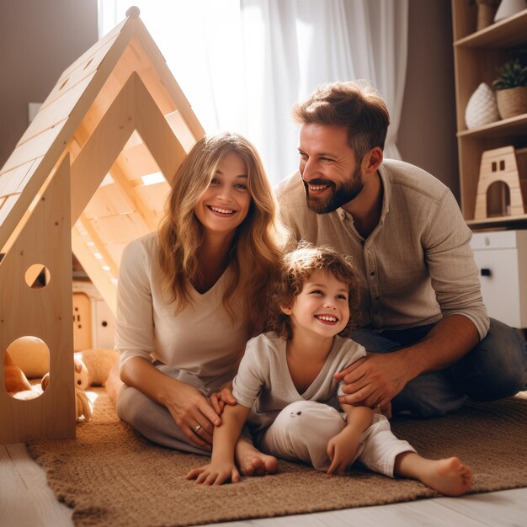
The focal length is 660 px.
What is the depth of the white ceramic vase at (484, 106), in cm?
294.1
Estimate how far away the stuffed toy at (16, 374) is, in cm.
174.9
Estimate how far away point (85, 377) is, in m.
2.14
